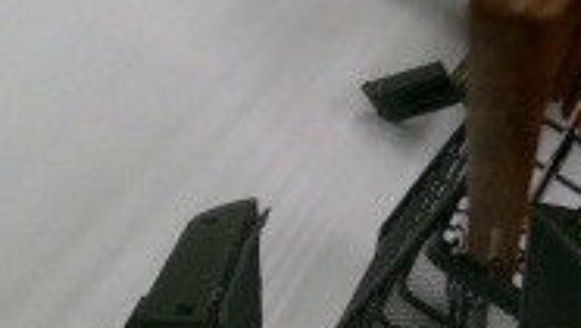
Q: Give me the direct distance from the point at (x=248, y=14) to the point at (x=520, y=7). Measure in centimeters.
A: They're about 27.5 centimeters apart.
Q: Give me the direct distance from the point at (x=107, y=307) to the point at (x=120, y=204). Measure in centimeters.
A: They're about 4.2 centimeters apart.
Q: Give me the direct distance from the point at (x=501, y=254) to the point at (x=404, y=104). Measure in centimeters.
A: They're about 19.1 centimeters apart.
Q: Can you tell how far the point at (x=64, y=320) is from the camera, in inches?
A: 9.5 inches.
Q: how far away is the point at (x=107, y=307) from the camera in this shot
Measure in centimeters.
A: 24.7 centimeters.
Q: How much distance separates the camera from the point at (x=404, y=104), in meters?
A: I'd estimate 0.308 meters.
